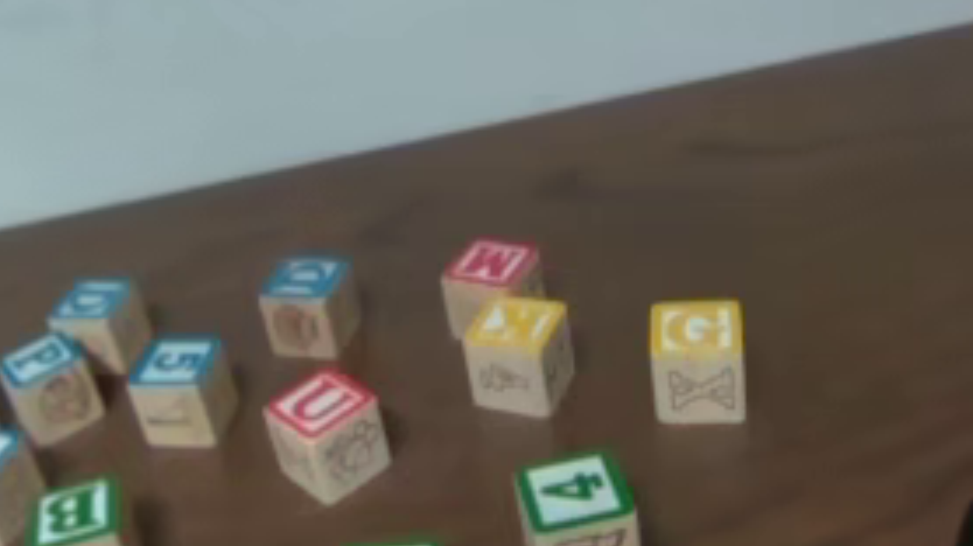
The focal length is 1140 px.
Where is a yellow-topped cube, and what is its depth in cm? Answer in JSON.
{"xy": [698, 323], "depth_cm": 39.2}
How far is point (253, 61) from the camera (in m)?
0.609
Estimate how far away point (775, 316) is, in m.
0.435
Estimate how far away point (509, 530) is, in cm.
36.9
